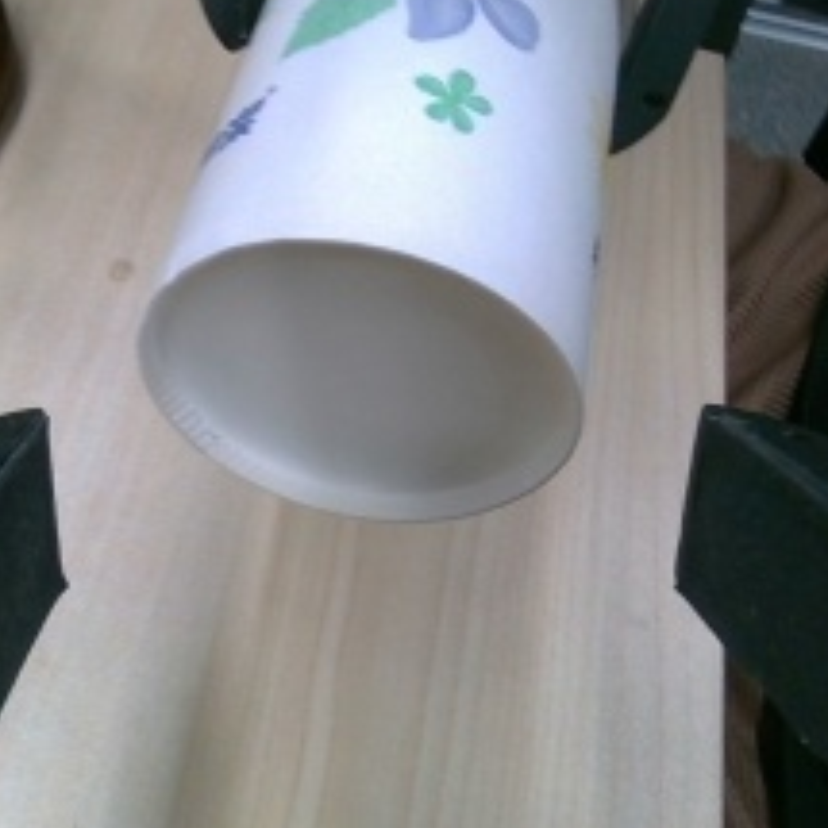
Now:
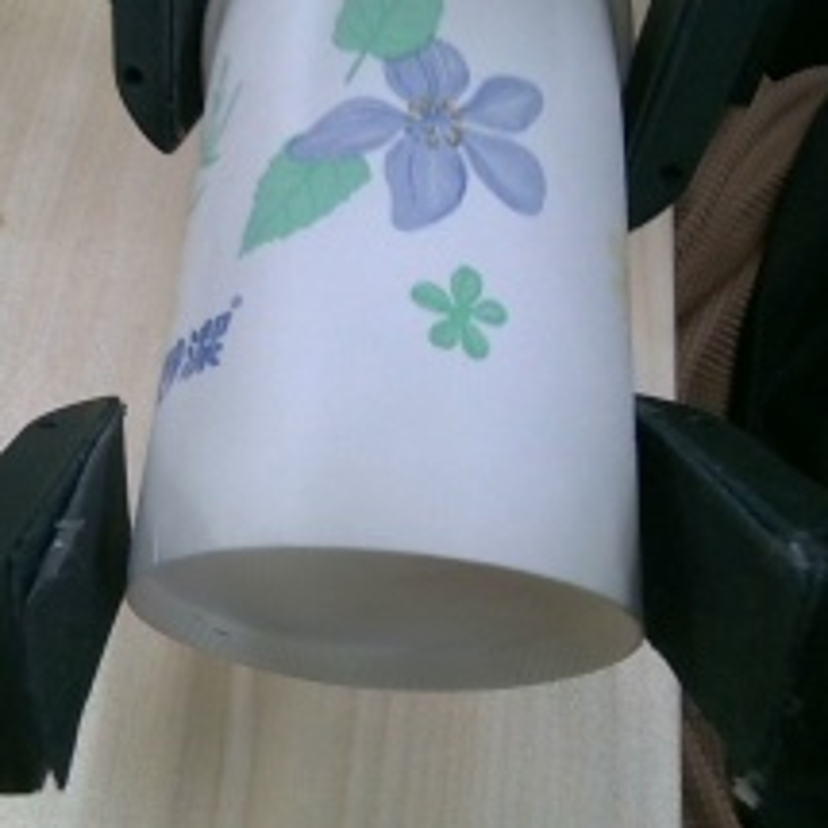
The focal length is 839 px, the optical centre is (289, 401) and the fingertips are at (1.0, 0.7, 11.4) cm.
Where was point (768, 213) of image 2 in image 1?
[817, 303]
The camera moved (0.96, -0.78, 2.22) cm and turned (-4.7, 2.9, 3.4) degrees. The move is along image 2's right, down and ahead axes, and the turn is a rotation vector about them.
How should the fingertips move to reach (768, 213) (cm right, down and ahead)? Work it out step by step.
Match in image 1: (817, 303)
Lens distortion: small, but the parallax is too slight for a reliable depth
Depth by eye ≈ 26.8 cm
Right of the camera = (x - centre x) × depth / focal length = (768 - 289) × 26.8 / 839 = 15.3 cm
Down from the camera = (y - centre y) × depth / focal length = (213 - 401) × 26.8 / 839 = -6.0 cm
Offset = (right, down, depth) - fingertips = (15.3, -6.0, 26.8) - (1.0, 0.7, 11.4) = (14.3, -6.7, 15.4) cm
Would closing now pinch that exact spot? no
